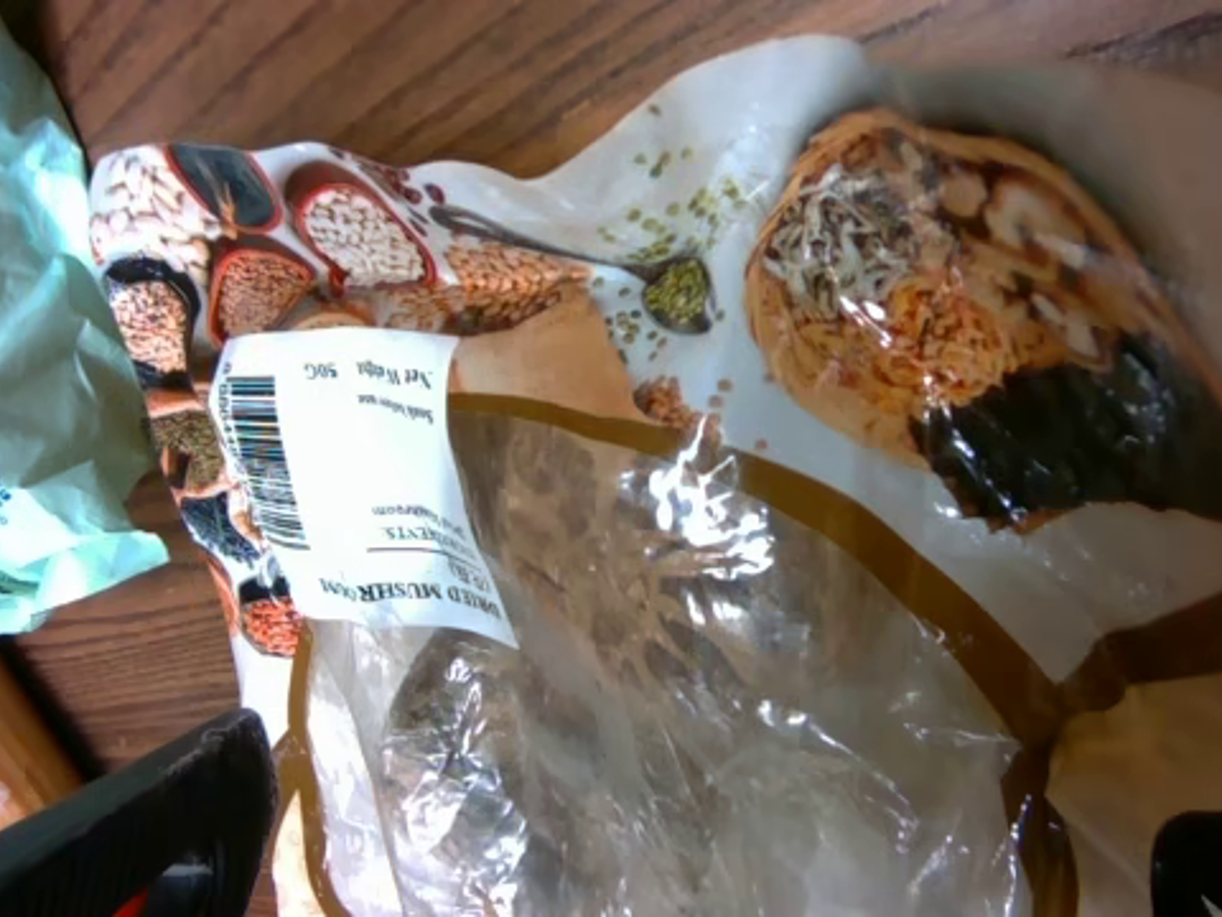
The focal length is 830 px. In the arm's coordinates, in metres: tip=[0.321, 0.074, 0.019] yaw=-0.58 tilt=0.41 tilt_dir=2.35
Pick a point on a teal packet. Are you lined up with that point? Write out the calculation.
Teal packet: pixel (6, 449)
Where the gripper would land: (667, 758)
Offset right in the picture ~ -0.119 m
Offset up in the picture ~ 0.020 m
Picture right, in the arm's axes = (cos(yaw), sin(yaw)) = (cos(-0.58), sin(-0.58)) = (0.836, -0.548)
Picture up, in the arm's axes = (-sin(yaw), cos(yaw)) = (0.548, 0.836)
Move = offset right * picture right + offset up * picture up = -0.119 * (0.836, -0.548) + 0.020 * (0.548, 0.836) = (-0.089, 0.082) m
New position = tip + move = (0.321, 0.074) + (-0.089, 0.082) = (0.232, 0.156) m
Length of the move = sqrt((-0.089)**2 + 0.082**2) = 0.121 m
Lined up (within 0.02 m)? 0.121 >= 0.02, so no
